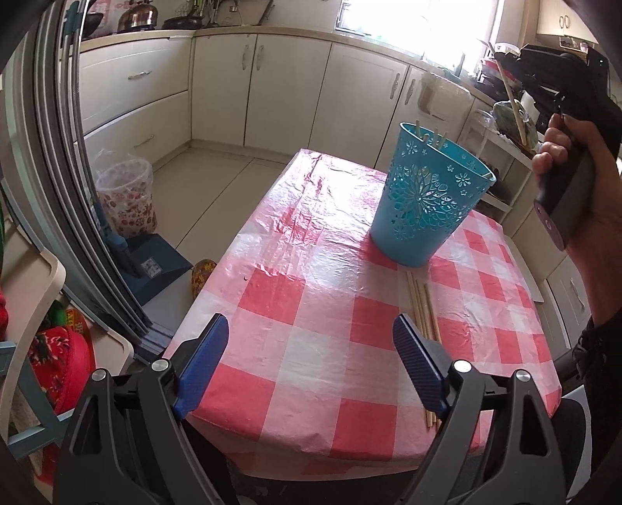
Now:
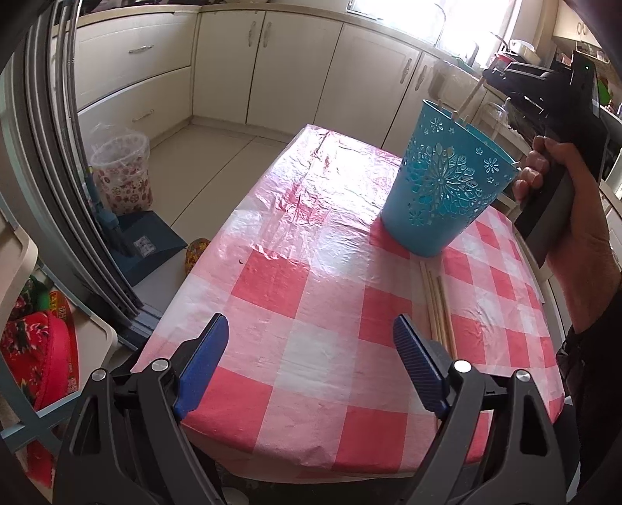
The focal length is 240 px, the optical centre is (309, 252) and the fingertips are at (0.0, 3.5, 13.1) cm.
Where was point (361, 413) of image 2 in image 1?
[354, 404]
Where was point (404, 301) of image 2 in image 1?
[392, 307]
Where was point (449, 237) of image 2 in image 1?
[433, 248]
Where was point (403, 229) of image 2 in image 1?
[390, 243]
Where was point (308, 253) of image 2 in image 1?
[304, 269]
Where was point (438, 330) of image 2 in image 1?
[424, 332]
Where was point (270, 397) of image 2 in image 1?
[273, 391]
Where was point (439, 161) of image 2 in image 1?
[416, 180]
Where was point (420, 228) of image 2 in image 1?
[404, 242]
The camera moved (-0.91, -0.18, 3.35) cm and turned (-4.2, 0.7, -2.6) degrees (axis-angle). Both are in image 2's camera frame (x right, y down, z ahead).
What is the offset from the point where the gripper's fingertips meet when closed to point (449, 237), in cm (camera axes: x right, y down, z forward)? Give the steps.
In image 1: (433, 248)
Lens distortion: too large to triangulate
Depth by eye ~ 24.5 cm
Right of the camera ~ 16.3 cm
Down from the camera ~ -1.8 cm
From the fingertips = (right, down, depth) - fingertips = (16.3, -1.8, 24.5) - (0.0, 3.5, 13.1) = (16.3, -5.3, 11.4) cm
Is that point where the fingertips would close? no
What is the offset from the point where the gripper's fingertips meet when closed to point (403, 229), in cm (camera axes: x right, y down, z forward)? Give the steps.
In image 1: (390, 243)
Lens distortion: too large to triangulate
Depth by eye ~ 26.4 cm
Right of the camera ~ 11.0 cm
Down from the camera ~ -2.7 cm
From the fingertips = (right, down, depth) - fingertips = (11.0, -2.7, 26.4) - (0.0, 3.5, 13.1) = (11.0, -6.2, 13.3) cm
Is that point where the fingertips would close? no
